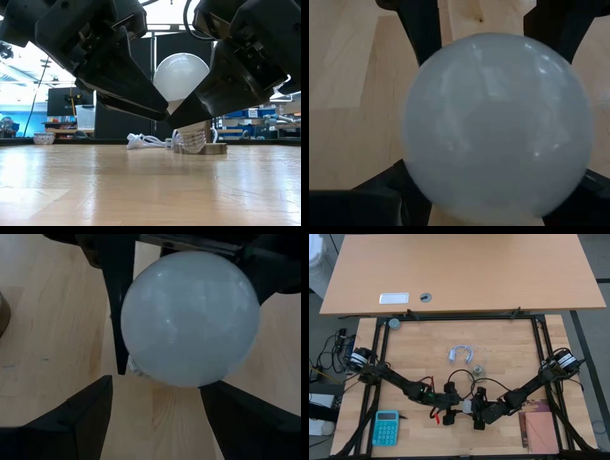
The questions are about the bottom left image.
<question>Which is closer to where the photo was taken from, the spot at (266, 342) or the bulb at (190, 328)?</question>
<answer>the bulb at (190, 328)</answer>
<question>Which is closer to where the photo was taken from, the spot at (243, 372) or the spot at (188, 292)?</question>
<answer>the spot at (188, 292)</answer>
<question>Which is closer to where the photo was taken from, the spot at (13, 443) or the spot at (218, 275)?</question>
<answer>the spot at (13, 443)</answer>
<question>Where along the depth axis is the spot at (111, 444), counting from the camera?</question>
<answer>0.136m</answer>
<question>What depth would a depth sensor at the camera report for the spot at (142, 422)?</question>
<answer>0.147m</answer>
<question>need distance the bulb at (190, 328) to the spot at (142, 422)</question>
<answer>0.099m</answer>
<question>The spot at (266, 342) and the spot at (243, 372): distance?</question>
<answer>0.049m</answer>
